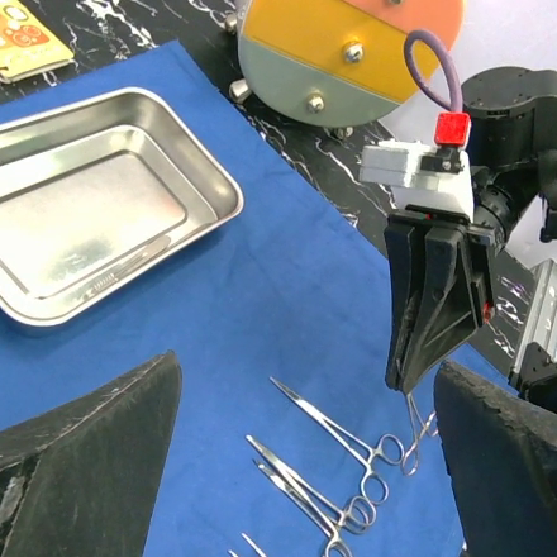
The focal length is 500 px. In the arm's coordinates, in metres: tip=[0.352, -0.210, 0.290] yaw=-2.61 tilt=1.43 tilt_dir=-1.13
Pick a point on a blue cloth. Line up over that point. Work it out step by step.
Blue cloth: pixel (281, 296)
Going straight down, the gripper lands at: (107, 497)
Gap right in the picture ≈ 0.128 m
Gap up in the picture ≈ 0.206 m
Picture right, in the arm's axes = (cos(yaw), sin(yaw)) = (cos(-2.61), sin(-2.61)) = (-0.862, -0.507)
Picture up, in the arm's axes = (-sin(yaw), cos(yaw)) = (0.507, -0.862)
Move = gap right × picture right + gap up × picture up = 0.128 × (-0.862, -0.507) + 0.206 × (0.507, -0.862) = (-0.006, -0.242) m
New position = tip + move = (0.352, -0.210) + (-0.006, -0.242) = (0.346, -0.452) m
Distance to move = √((-0.006)² + (-0.242)²) = 0.242 m
Lined up already (within 0.02 m)? 0.242 ≥ 0.02, so no
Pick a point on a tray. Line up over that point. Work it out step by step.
Tray: pixel (61, 203)
Going straight down, the gripper lands at: (107, 497)
Gap right in the picture ≈ -0.088 m
Gap up in the picture ≈ 0.234 m
Picture right, in the arm's axes = (cos(yaw), sin(yaw)) = (cos(-2.61), sin(-2.61)) = (-0.862, -0.507)
Picture up, in the arm's axes = (-sin(yaw), cos(yaw)) = (0.507, -0.862)
Move = gap right × picture right + gap up × picture up = -0.088 × (-0.862, -0.507) + 0.234 × (0.507, -0.862) = (0.194, -0.157) m
New position = tip + move = (0.352, -0.210) + (0.194, -0.157) = (0.546, -0.367) m
Distance to move = √(0.194² + (-0.157)²) = 0.250 m
Lined up already (within 0.02 m)? 0.250 ≥ 0.02, so no
